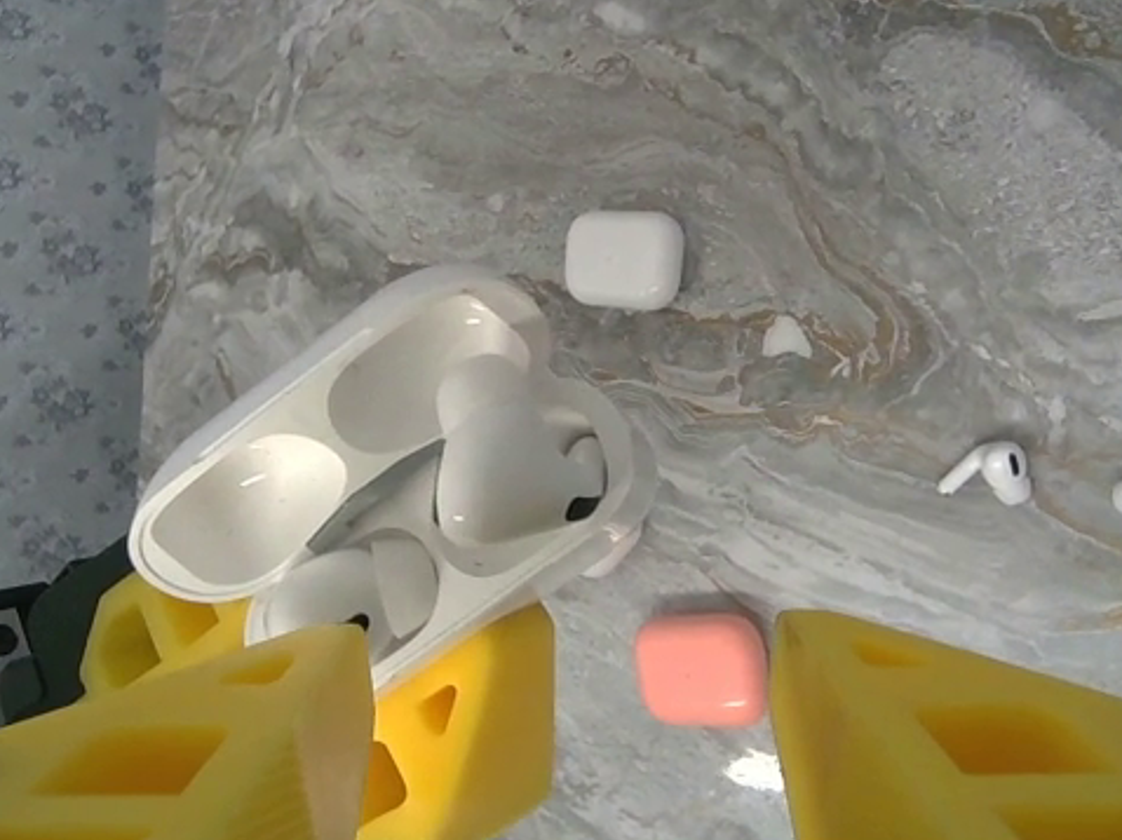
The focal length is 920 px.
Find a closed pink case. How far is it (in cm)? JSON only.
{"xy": [698, 667], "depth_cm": 38.0}
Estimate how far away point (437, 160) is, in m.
0.518
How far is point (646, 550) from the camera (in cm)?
41.7
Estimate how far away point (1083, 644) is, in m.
0.309
